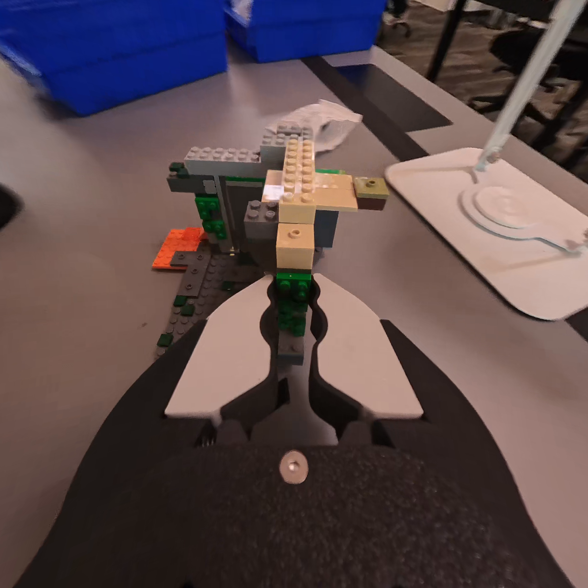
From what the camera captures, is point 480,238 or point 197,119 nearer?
point 480,238

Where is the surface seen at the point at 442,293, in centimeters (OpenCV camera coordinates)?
(12.8, 0.0, 21.2)

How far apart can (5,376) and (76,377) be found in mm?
47

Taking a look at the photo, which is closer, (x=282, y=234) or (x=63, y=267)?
(x=282, y=234)

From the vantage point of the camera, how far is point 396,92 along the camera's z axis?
0.43 metres

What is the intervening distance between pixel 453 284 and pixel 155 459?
0.24 m

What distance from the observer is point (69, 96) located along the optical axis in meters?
0.32

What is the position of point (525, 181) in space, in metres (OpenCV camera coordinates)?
(0.276, -0.134, 0.294)

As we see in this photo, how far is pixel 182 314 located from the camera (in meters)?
0.18

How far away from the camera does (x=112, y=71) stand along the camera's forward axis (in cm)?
33.7

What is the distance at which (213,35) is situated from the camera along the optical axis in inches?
15.50

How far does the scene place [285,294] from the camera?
0.406 ft

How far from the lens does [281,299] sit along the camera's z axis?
12.8 cm

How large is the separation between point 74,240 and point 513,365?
0.38 m

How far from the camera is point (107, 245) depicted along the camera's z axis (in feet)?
0.75

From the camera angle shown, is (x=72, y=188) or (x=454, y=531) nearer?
(x=454, y=531)

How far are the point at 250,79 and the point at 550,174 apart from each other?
1.560 feet

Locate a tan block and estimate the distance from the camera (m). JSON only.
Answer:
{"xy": [295, 248], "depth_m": 0.106}
